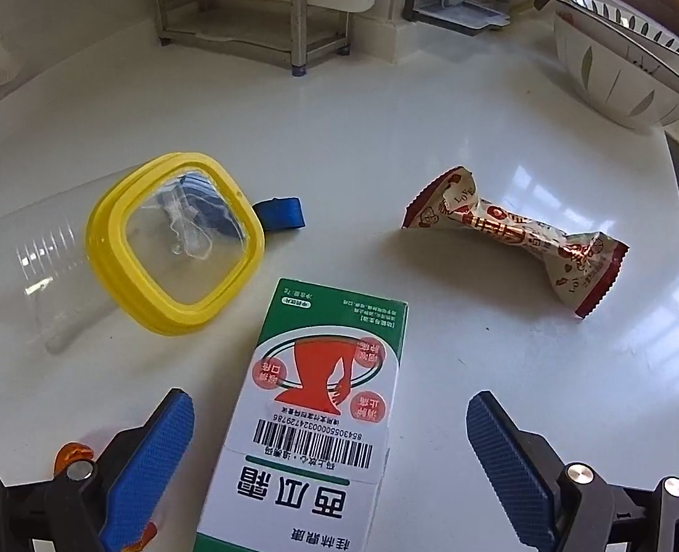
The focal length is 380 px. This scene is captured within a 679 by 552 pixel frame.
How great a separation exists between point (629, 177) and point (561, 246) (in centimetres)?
21.1

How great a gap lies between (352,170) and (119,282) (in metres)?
0.150

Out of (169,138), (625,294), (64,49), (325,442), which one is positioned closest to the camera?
(325,442)

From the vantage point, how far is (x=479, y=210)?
17.7 cm

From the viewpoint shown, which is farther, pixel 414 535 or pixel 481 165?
pixel 481 165

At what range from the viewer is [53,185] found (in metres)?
0.209

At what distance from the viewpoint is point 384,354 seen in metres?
0.126

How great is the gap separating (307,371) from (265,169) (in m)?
0.143

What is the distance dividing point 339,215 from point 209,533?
0.161 metres

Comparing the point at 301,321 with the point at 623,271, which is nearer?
the point at 301,321

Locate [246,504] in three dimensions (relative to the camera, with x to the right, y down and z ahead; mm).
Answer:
(-27, 67, 94)

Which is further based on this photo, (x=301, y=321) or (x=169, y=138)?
(x=169, y=138)

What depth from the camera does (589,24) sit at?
25.4 centimetres

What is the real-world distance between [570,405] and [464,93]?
0.908 ft

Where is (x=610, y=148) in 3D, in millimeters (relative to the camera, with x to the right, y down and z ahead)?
(272, -131, 291)

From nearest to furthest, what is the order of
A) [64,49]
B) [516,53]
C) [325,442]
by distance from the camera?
[325,442] → [64,49] → [516,53]

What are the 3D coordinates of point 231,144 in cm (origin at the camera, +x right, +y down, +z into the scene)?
(-7.1, -8.8, 23.4)

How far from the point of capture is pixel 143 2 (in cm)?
30.8

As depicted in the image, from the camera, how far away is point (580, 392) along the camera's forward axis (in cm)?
14.9

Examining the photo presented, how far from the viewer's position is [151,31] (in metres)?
0.342

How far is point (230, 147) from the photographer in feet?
0.759

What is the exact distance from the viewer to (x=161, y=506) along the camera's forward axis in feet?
0.365

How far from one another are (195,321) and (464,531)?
0.132 m
